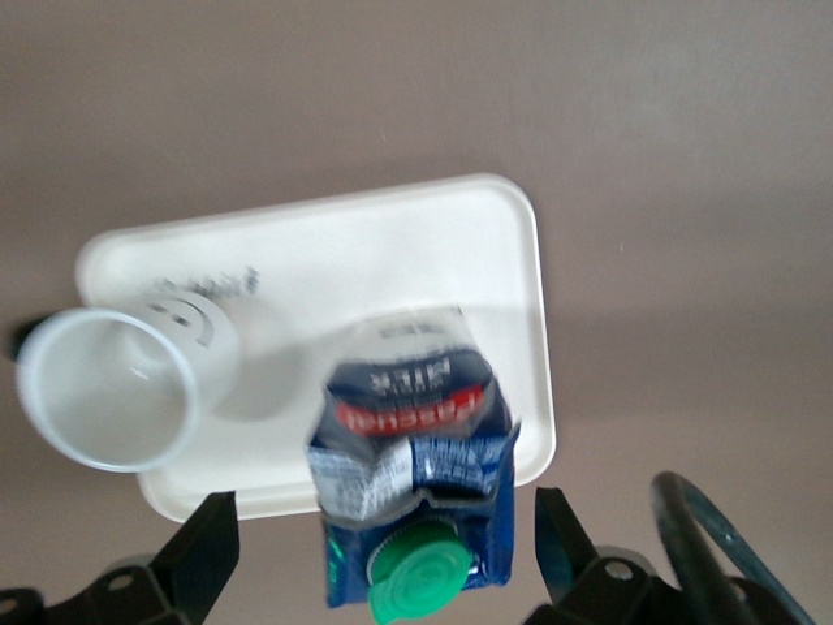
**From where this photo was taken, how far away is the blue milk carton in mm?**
169 mm.

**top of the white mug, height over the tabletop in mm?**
110 mm.

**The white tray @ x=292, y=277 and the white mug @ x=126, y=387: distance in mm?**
124 mm.

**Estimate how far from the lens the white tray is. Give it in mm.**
336 mm.

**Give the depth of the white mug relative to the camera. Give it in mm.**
317 mm.

